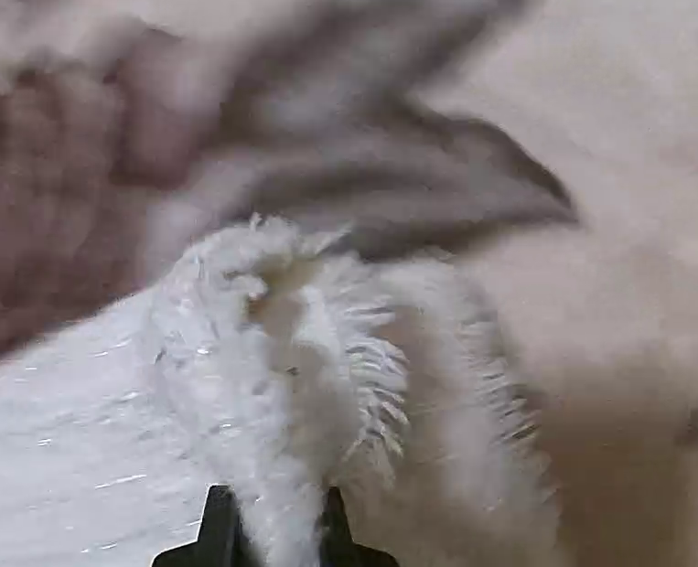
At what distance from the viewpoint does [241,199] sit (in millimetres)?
248

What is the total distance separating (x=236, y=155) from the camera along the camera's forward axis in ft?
0.852

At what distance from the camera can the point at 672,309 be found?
0.178 m

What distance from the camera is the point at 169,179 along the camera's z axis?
0.269 m

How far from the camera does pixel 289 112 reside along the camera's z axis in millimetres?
257

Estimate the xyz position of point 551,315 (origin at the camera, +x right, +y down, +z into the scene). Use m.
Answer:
(0.072, 0.010, 0.189)

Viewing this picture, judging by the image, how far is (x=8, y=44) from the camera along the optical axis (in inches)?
14.33

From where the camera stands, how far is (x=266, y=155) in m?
0.254

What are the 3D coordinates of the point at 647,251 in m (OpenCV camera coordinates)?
(0.110, -0.015, 0.185)

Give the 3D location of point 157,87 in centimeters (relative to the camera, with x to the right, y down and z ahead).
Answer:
(-10.5, -11.5, 29.3)

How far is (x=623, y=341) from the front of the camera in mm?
180

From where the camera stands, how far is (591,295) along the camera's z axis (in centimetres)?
18.7
